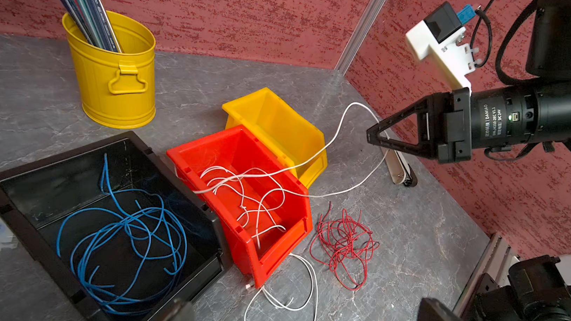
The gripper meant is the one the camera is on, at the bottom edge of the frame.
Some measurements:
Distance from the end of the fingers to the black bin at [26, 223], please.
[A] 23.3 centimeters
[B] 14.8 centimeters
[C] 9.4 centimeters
A
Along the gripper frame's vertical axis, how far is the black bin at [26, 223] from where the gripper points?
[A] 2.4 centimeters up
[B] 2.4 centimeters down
B
